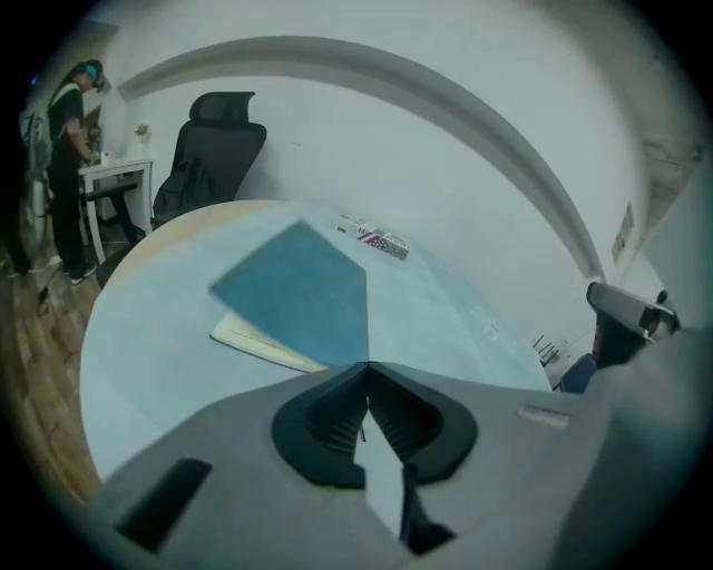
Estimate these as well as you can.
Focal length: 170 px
Prompt: What is the depth value of the spot near column 375, row 237?
Response: The camera is 48.8 centimeters from the spot near column 375, row 237.

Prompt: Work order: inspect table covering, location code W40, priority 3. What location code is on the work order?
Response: The location code is W40.

Prompt: The spot at column 476, row 353 is less than 54 centimeters from camera, true? (yes/no)
Response: yes

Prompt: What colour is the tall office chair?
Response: The office chair is black.

Prompt: Is the spot at column 294, row 140 more distant from the camera than 41 centimeters? (yes/no)
Response: yes

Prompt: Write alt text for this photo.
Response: A fisheye view from a gripper over a round-edged table with a notebook on it, with an office chair and a standing person in the background.

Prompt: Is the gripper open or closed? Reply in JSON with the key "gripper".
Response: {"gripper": "closed"}

